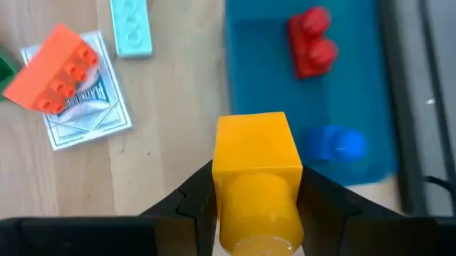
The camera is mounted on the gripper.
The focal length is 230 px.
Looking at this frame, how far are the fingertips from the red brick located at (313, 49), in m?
0.158
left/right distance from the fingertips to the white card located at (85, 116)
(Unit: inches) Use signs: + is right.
-5.3
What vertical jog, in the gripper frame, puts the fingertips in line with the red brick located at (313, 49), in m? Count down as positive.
-0.050
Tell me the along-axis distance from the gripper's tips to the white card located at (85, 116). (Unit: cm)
9.1
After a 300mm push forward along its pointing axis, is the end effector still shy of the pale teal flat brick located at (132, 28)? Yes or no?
No.
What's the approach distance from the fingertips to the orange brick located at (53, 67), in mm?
75
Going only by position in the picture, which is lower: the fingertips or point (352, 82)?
The fingertips.
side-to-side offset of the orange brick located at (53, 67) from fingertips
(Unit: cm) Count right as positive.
-13.9
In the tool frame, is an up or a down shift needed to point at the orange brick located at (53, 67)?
up
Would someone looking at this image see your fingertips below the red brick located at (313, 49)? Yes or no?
Yes.
